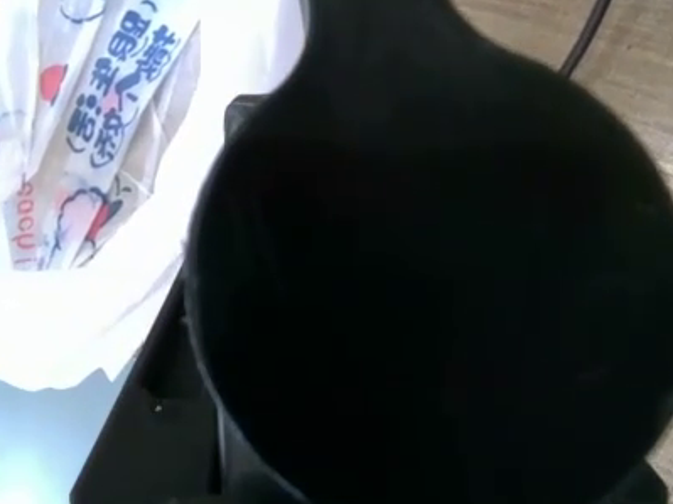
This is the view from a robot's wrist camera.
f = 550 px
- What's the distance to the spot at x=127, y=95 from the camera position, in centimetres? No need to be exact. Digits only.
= 35
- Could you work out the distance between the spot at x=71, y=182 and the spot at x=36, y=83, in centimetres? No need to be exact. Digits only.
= 8
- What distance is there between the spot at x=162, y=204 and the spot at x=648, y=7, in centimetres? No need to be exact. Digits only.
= 21
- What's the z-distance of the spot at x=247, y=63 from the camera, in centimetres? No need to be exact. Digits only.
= 22
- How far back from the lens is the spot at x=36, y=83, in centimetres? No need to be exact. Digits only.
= 37
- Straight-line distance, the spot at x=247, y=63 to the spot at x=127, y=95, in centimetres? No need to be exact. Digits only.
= 16
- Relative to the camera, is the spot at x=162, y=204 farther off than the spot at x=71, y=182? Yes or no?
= No
